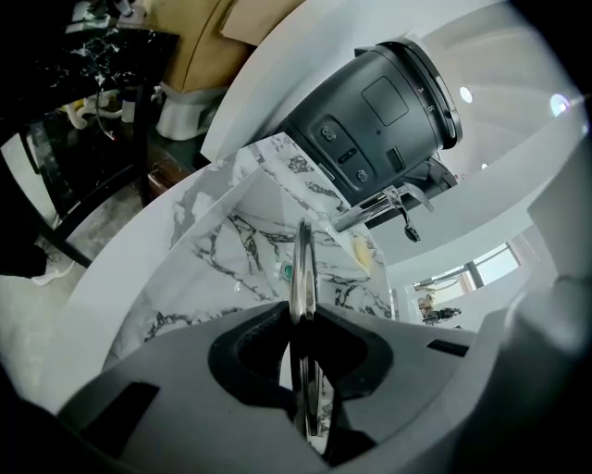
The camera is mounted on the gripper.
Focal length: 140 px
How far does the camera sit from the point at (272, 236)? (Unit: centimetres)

The point at (272, 236) sits about 32.9 centimeters away.

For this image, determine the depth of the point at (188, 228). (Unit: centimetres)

Around 7.3 centimeters.

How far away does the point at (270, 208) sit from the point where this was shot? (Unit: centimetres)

Close to 27.1 centimeters.

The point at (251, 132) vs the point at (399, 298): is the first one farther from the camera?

Yes.

